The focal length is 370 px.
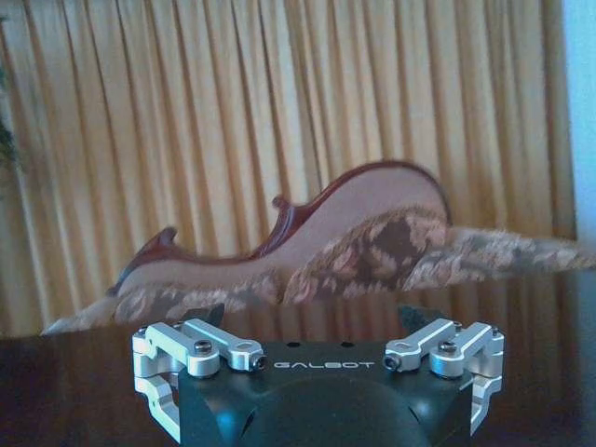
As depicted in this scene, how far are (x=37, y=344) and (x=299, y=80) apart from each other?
199.0 cm

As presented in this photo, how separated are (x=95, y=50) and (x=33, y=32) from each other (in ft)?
1.247

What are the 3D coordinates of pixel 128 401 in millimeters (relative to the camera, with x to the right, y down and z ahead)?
(-178, 189, 388)

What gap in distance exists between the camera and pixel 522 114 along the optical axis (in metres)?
2.252

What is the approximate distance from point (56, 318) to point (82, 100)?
1396mm

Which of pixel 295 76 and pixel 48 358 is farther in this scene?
pixel 295 76

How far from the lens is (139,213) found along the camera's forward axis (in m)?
2.299

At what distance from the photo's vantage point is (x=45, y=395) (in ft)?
1.385

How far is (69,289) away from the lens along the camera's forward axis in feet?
7.584

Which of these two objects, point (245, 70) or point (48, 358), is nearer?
point (48, 358)

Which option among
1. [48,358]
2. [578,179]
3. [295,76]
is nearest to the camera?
[48,358]

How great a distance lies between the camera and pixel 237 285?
1.602 metres

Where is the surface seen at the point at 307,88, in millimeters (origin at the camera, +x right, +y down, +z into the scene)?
(85, -842, 2216)

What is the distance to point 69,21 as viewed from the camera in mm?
2182

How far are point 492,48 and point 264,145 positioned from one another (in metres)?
1.506

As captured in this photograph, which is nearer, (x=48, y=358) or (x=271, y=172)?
(x=48, y=358)

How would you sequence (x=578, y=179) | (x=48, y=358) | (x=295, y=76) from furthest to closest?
1. (x=295, y=76)
2. (x=578, y=179)
3. (x=48, y=358)

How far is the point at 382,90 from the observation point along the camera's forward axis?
2238mm

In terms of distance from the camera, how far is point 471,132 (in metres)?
2.261

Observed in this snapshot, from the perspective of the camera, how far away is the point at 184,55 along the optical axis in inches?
86.56

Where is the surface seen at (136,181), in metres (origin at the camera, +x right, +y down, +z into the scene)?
(-0.985, -0.282, 2.276)

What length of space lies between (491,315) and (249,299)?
45.70 inches

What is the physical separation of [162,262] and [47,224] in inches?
42.92
